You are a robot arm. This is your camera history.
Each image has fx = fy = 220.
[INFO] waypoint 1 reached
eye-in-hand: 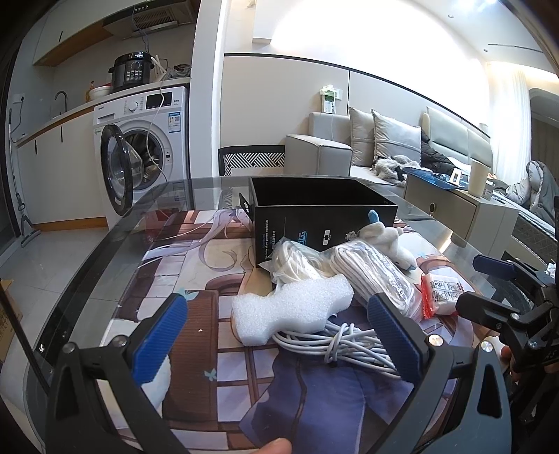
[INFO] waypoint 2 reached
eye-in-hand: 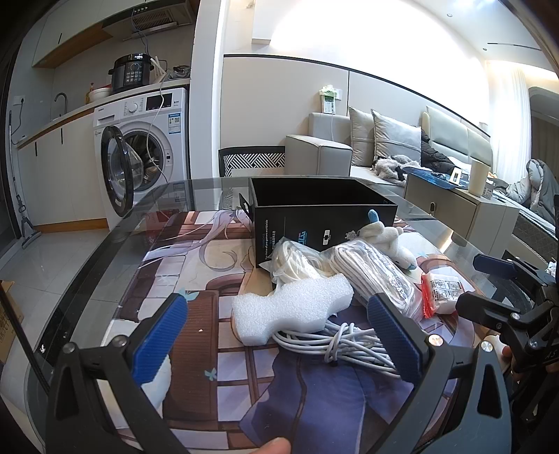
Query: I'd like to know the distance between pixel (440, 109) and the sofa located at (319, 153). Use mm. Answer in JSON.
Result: {"estimate_mm": 2016}
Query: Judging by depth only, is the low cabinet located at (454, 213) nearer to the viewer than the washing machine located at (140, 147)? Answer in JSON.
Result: {"estimate": true}
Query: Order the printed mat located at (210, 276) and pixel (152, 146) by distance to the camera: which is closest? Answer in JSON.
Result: {"estimate": "printed mat located at (210, 276)"}
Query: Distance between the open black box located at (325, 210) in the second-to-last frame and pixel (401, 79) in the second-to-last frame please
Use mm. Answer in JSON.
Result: {"estimate_mm": 2237}
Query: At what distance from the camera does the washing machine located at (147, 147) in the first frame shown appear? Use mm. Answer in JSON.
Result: {"estimate_mm": 948}
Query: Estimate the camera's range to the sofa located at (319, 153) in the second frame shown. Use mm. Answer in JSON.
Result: {"estimate_mm": 952}
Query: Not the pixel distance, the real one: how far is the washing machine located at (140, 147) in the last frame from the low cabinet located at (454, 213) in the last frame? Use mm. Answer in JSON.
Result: {"estimate_mm": 1525}
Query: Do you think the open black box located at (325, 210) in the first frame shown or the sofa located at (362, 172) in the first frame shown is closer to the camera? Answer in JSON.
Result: {"estimate": "open black box"}
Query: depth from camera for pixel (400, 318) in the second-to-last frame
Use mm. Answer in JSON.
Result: {"estimate_mm": 80}
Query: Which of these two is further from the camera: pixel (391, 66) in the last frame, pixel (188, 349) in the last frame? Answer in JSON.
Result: {"estimate": "pixel (391, 66) in the last frame"}
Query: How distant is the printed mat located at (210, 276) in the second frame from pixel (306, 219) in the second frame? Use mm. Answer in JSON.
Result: {"estimate_mm": 121}
